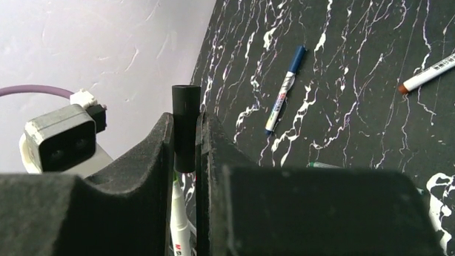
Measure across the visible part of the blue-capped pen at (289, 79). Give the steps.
True size ≈ 13.9 cm
Endpoints: (267, 133), (303, 46)
Apparent size = sqrt((303 - 267)^2 + (133 - 46)^2) = 94 px
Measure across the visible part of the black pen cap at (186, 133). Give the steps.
True size ≈ 3.8 cm
Endpoints: (186, 85), (186, 173)
Apparent size = 173 - 85 = 88 px
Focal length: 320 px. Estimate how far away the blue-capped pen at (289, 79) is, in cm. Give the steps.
Distance from the camera = focal length * true size / apparent size = 320 * 13.9 / 94 = 47.3 cm
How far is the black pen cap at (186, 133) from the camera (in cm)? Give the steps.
Distance from the camera = focal length * true size / apparent size = 320 * 3.8 / 88 = 13.8 cm
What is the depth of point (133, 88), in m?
0.76
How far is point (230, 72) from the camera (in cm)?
64.3
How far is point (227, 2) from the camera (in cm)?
74.5
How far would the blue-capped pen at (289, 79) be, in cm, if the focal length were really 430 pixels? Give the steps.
Distance from the camera = focal length * true size / apparent size = 430 * 13.9 / 94 = 63.6 cm
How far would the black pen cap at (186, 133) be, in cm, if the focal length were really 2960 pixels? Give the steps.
Distance from the camera = focal length * true size / apparent size = 2960 * 3.8 / 88 = 127.8 cm
